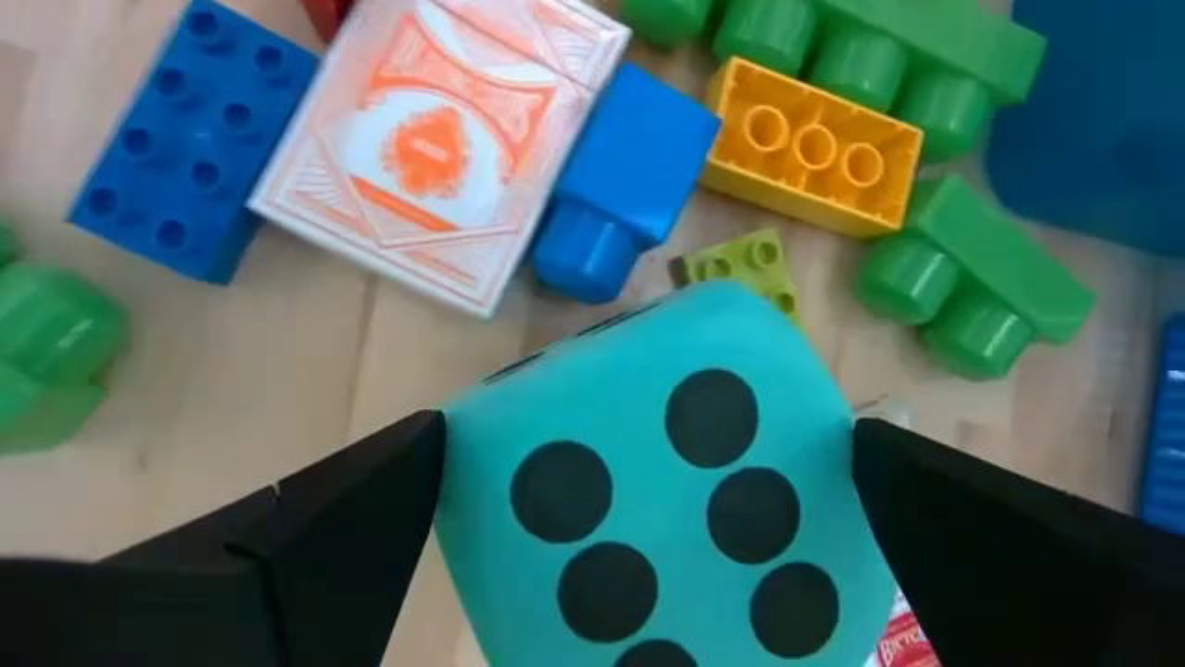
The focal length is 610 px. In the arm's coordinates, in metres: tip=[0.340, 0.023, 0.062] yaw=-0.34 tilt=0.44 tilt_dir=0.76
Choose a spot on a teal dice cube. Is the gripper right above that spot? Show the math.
Teal dice cube: pixel (656, 536)
Going straight down, the gripper lands at: (651, 440)
Error right in the picture ≈ -0.001 m
Error up in the picture ≈ -0.015 m
Picture right, in the arm's axes = (cos(yaw), sin(yaw)) = (cos(-0.34), sin(-0.34)) = (0.943, -0.333)
Picture up, in the arm's axes = (-sin(yaw), cos(yaw)) = (0.333, 0.943)
Move = error right · picture right + error up · picture up = -0.001 · (0.943, -0.333) + (-0.015) · (0.333, 0.943) = (-0.006, -0.014) m
Goal = tip + move = (0.340, 0.023) + (-0.006, -0.014) = (0.334, 0.009) m
Distance to move = √((-0.006)² + (-0.014)²) = 0.015 m
Lined up (within 0.02 m)? 0.015 < 0.02, so yes
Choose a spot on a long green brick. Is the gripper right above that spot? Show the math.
Long green brick: pixel (960, 276)
Going straight down, the gripper lands at: (651, 440)
Error right in the picture ≈ 0.112 m
Error up in the picture ≈ 0.040 m
Picture right, in the arm's axes = (cos(yaw), sin(yaw)) = (cos(-0.34), sin(-0.34)) = (0.943, -0.333)
Picture up, in the arm's axes = (-sin(yaw), cos(yaw)) = (0.333, 0.943)
Move = error right · picture right + error up · picture up = 0.112 · (0.943, -0.333) + 0.040 · (0.333, 0.943) = (0.119, 0.000) m
Goal = tip + move = (0.340, 0.023) + (0.119, 0.000) = (0.459, 0.023) m
Distance to move = √(0.119² + 0.000²) = 0.119 m
Lined up (within 0.02 m)? 0.119 ≥ 0.02, so no
